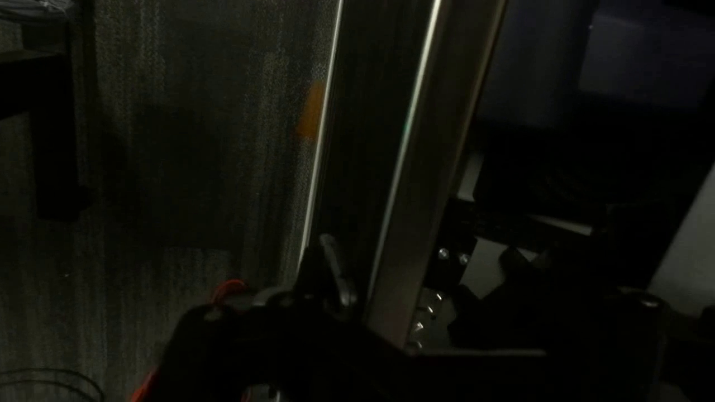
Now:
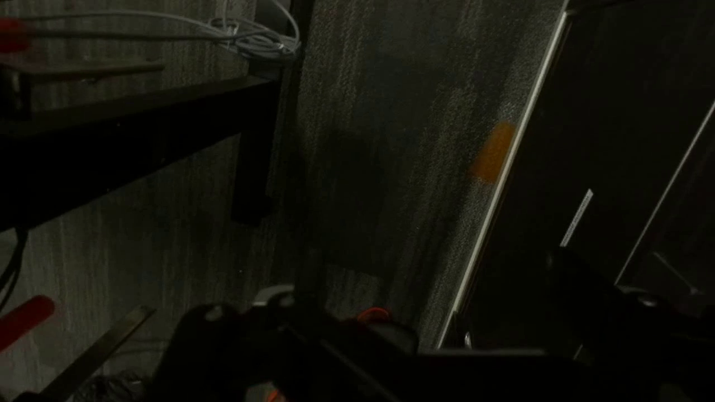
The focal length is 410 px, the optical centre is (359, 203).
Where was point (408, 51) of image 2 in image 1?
[212, 16]
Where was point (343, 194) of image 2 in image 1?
[172, 171]
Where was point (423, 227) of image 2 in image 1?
[262, 192]
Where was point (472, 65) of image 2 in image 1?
[279, 29]
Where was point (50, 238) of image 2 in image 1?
out of view
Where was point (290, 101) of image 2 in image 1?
[89, 77]
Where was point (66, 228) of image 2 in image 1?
out of view
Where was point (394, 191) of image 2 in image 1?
[226, 161]
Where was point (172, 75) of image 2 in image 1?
out of view
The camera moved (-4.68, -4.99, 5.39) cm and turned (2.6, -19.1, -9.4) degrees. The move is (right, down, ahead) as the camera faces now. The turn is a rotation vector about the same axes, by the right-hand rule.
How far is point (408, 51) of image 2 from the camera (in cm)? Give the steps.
Same point in image 1: (212, 16)
Lens distortion: small
With the camera's turn undone = (212, 16) rotated by (-2.6, 19.1, 9.4) degrees = (384, 37)
Shift in x = 384 − 408 = -24 px
Pixels from centre = 384 − 359 = 25 px
Depth = (focal length × move right − pixels from centre × move ahead) / shift = (410 × (-4.68) − 25 × 5.39) / (-24) = (-1918.8 − 134.75) / (-24) = -2053.55 / (-24) = 85.6 cm
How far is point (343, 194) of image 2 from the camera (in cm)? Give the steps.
Same point in image 1: (172, 171)
Lens distortion: small
With the camera's turn undone = (172, 171) rotated by (-2.6, 19.1, 9.4) degrees = (325, 175)
Shift in y = 175 − 194 = -19 px
Pixels from centre = 175 − 203 = -28 px
Depth = (focal length × move down − pixels from centre × move ahead) / shift = (410 × (-4.99) − (-28) × 5.39) / (-19) = (-2045.9 − (-150.92)) / (-19) = -1894.98 / (-19) = 99.7 cm
